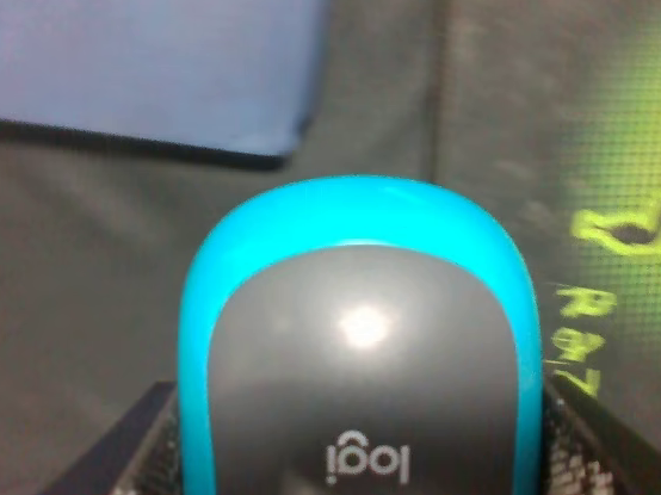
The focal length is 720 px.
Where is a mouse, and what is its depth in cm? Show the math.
Pixel: (360, 353)
Edges: (178, 353), (541, 353)
Size in pixels = 541 - 178 = 363 px
Physical size: about 5.1 cm
Distance = focal length * physical size / size in pixels = 720 * 5.1 / 363 = 10.1 cm
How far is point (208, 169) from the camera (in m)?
0.23
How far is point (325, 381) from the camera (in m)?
0.09
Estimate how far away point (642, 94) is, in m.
0.24
